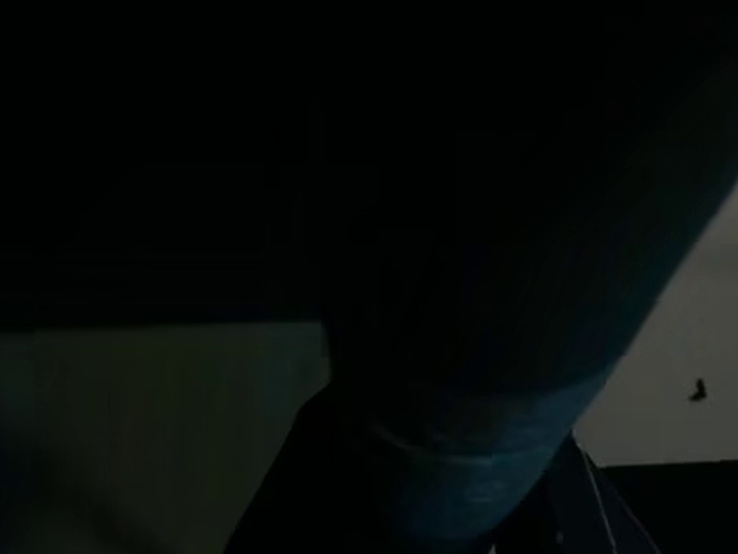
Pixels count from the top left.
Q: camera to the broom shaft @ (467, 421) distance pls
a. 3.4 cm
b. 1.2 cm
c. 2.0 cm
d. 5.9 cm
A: d
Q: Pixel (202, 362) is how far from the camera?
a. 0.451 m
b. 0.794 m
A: b
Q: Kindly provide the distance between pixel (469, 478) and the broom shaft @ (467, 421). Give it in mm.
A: 8 mm
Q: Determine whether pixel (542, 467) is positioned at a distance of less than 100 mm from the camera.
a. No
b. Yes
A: b
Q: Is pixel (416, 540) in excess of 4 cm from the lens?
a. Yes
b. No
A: a
